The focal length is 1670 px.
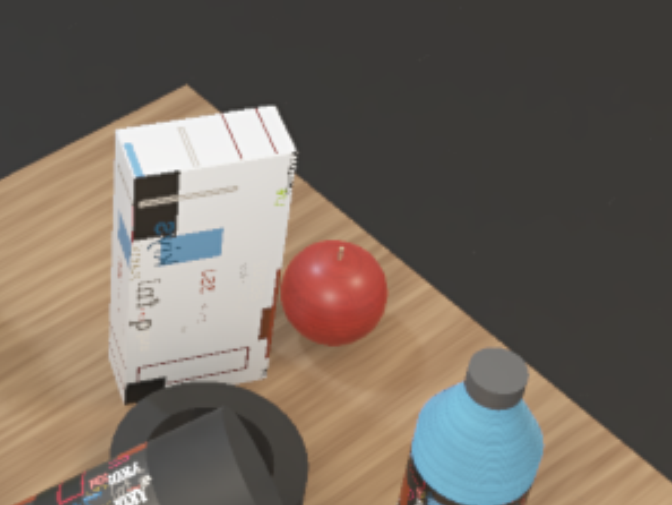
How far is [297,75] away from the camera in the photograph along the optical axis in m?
2.203

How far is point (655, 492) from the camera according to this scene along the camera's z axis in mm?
1023

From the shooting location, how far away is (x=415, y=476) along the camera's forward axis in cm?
88.8

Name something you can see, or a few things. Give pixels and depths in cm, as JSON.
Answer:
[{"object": "bottle", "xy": [464, 488], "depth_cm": 86.2}, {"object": "box", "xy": [197, 250], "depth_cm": 93.6}]

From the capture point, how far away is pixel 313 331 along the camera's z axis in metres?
1.040

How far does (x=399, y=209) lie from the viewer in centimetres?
205.0

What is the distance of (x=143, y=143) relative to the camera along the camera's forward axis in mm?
896

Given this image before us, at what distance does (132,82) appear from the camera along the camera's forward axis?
2.156 meters

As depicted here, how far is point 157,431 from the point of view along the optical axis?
0.984 metres
